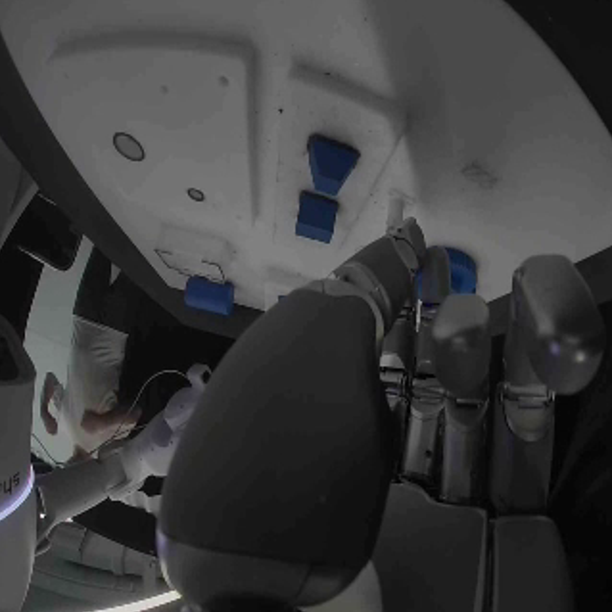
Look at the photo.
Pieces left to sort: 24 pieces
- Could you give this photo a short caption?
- Robot hand beside blue shapes
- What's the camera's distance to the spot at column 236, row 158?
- Approximately 13.3 centimeters.
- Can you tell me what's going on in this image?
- A robotic hand with jointed fingers is reaching over a pale surface where several blue pieces sit, with another robot arm in view.
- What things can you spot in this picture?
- A dark robotic hand, several blue pieces, a pale panel-like surface, and part of another robot arm.
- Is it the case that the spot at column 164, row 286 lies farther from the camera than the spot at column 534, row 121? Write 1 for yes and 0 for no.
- 1
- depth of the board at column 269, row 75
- Approximately 9.7 centimeters.
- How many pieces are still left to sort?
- 24 pieces
